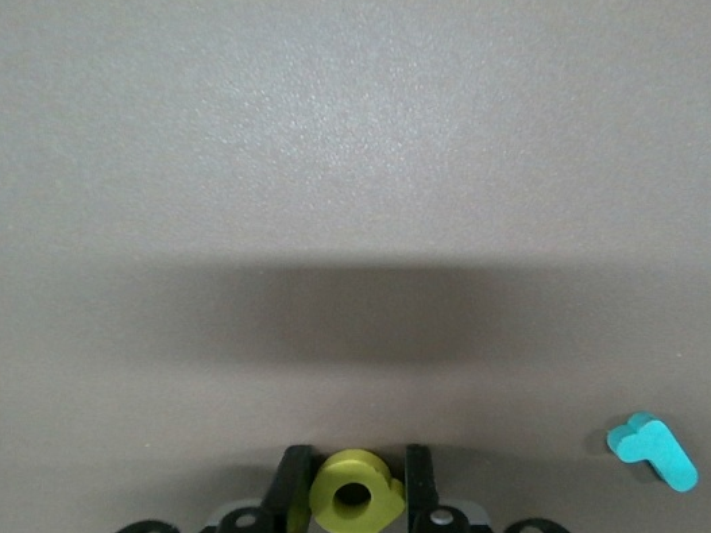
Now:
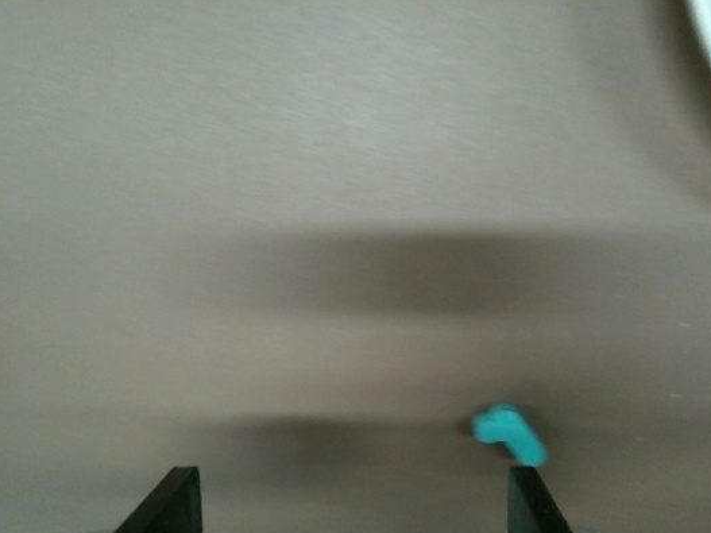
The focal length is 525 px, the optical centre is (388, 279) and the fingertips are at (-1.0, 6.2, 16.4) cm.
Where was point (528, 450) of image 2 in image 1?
[678, 470]
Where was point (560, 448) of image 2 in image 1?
[709, 468]
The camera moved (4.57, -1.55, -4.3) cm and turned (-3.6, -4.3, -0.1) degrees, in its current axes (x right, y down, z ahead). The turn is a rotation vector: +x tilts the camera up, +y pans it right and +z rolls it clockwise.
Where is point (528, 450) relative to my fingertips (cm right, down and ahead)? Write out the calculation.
Same point in image 1: (678, 470)
Lens distortion: small
Corrected for the turn = (678, 470) rotated by (3.6, 4.3, 0.1) degrees = (725, 442)
Disparity in x = 725 − 528 = 197 px
Pixels from centre = 725 − 388 = 337 px
Depth = (focal length × move right − pixels from centre × move ahead) ÷ disparity = (525 × 4.57 − 337 × (-4.3)) ÷ 197 = (2399.25 − (-1449.1)) ÷ 197 = 3848.35 ÷ 197 = 19.5 cm
Right of the camera = (x − centre x) × depth ÷ focal length = (528 − 388) × 19.5 ÷ 525 = 5.2 cm
Down from the camera = (y − centre y) × depth ÷ focal length = (450 − 279) × 19.5 ÷ 525 = 6.4 cm
Offset = (right, down, depth) − fingertips = (5.2, 6.4, 19.5) − (-1.0, 6.2, 16.4) = (6.2, 0.2, 3.1) cm
Between the fingers? no
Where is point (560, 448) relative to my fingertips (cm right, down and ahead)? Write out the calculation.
Same point in image 1: (709, 468)
Lens distortion: small
Corrected for the turn = (709, 468) rotated by (3.6, 4.3, 0.1) degrees = (758, 441)
Disparity in x = 758 − 560 = 198 px
Pixels from centre = 758 − 388 = 370 px
Depth = (focal length × move right − pixels from centre × move ahead) ÷ disparity = (525 × 4.57 − 370 × (-4.3)) ÷ 198 = (2399.25 − (-1591)) ÷ 198 = 3990.25 ÷ 198 = 20.2 cm
Right of the camera = (x − centre x) × depth ÷ focal length = (560 − 388) × 20.2 ÷ 525 = 6.6 cm
Down from the camera = (y − centre y) × depth ÷ focal length = (448 − 279) × 20.2 ÷ 525 = 6.5 cm
Offset = (right, down, depth) − fingertips = (6.6, 6.5, 20.2) − (-1.0, 6.2, 16.4) = (7.6, 0.3, 3.8) cm
Between the fingers? no
